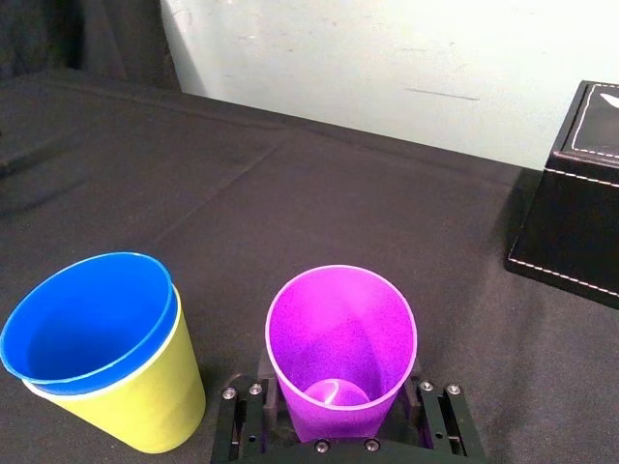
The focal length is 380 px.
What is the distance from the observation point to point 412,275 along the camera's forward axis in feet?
0.914

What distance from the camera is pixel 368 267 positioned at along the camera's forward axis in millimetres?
287

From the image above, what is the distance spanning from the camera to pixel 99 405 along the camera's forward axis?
13.9 cm

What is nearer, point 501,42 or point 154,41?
point 501,42

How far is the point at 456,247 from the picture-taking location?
0.297 metres

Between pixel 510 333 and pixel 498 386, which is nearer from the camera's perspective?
pixel 498 386

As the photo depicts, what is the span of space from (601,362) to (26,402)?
0.336m

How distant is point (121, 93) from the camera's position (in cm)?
59.4

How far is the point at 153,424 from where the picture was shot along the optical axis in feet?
0.550

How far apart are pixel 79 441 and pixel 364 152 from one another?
1.125 feet

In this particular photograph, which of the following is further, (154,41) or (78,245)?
(154,41)

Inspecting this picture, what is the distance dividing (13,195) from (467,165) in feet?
1.534

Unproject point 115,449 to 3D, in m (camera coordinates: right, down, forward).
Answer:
(-0.104, 0.111, 0.199)

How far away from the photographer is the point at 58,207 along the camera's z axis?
1.213ft

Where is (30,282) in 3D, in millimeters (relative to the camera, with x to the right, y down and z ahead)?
(-221, 35, 295)

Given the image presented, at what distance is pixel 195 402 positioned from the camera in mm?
192

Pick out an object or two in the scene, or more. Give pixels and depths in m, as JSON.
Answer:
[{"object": "purple cup", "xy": [340, 339], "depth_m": 0.187}]

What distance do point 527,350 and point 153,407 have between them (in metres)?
0.208
